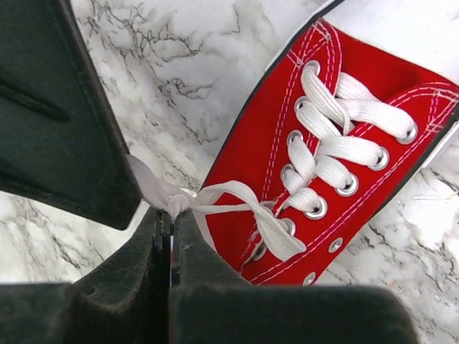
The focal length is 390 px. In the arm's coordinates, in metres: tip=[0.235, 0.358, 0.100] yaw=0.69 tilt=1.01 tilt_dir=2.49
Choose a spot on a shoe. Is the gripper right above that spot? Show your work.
Shoe: pixel (356, 108)
Where the gripper would land: (174, 214)
Offset right in the image ≈ 0.068 m
Offset up in the image ≈ 0.043 m
Image right, in the arm's axes = (cos(yaw), sin(yaw)) = (cos(0.69), sin(0.69)) = (0.771, 0.637)
Image up, in the arm's axes = (-sin(yaw), cos(yaw)) = (-0.637, 0.771)
Move = offset right * image right + offset up * image up = 0.068 * (0.771, 0.637) + 0.043 * (-0.637, 0.771) = (0.025, 0.076) m
New position = tip + move = (0.235, 0.358) + (0.025, 0.076) = (0.260, 0.434) m
Distance to move = sqrt(0.025^2 + 0.076^2) = 0.080 m
Lined up (within 0.02 m)? 0.080 >= 0.02, so no
